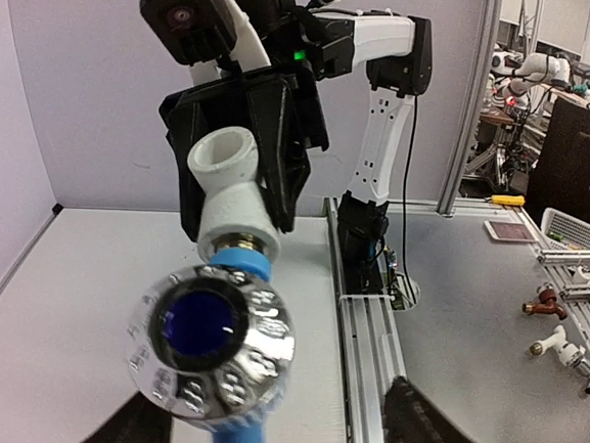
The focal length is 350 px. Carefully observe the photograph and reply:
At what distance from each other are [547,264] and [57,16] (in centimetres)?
127.0

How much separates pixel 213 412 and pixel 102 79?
0.793m

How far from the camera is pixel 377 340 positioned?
1.773 ft

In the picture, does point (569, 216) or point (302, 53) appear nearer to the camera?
point (302, 53)

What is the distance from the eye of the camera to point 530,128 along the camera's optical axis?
242.7 centimetres

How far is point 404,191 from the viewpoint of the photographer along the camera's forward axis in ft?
2.632

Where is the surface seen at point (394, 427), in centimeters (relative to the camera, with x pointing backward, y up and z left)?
(-8.4, -5.8, -2.8)

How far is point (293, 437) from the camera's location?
41.7cm

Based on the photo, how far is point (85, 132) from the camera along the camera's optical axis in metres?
0.720

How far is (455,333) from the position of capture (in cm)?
55.0

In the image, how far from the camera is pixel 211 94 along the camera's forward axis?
18.4 centimetres

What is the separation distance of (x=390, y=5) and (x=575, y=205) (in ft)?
4.250

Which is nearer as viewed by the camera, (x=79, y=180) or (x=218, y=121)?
(x=218, y=121)

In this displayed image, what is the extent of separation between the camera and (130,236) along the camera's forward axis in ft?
2.406

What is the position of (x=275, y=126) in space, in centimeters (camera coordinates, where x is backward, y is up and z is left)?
(-16.5, 4.6, 0.9)

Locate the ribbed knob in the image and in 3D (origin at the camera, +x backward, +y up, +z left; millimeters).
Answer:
(211,340), at (-74, -27, 19)

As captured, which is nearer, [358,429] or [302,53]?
[302,53]

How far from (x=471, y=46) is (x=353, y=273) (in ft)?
1.744
